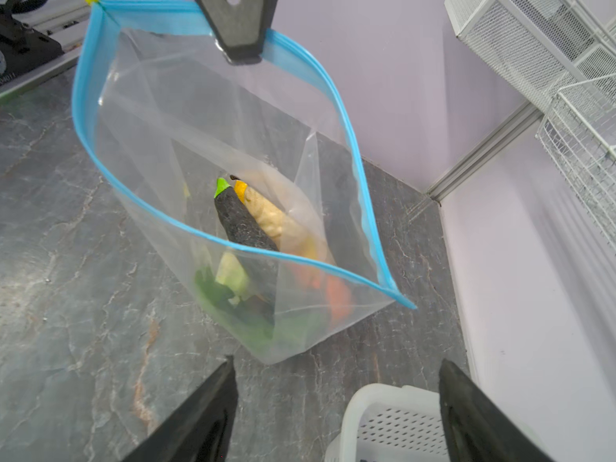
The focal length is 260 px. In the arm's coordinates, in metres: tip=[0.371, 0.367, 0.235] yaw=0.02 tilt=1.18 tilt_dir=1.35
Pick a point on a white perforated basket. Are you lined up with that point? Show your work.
White perforated basket: pixel (391, 436)
Where the gripper would land if it went straight down: (216, 419)
Error right in the image ≈ 0.155 m
Error up in the image ≈ -0.014 m
Image right, in the arm's axes = (cos(yaw), sin(yaw)) = (cos(0.02), sin(0.02)) = (1.000, 0.020)
Image up, in the arm's axes = (-sin(yaw), cos(yaw)) = (-0.020, 1.000)
Move = error right × image right + error up × image up = 0.155 × (1.000, 0.020) + (-0.014) × (-0.020, 1.000) = (0.155, -0.011) m
New position = tip + move = (0.371, 0.367) + (0.155, -0.011) = (0.526, 0.356) m
Distance to move = √(0.155² + (-0.011)²) = 0.155 m
Lined up (within 0.02 m)? 0.155 ≥ 0.02, so no
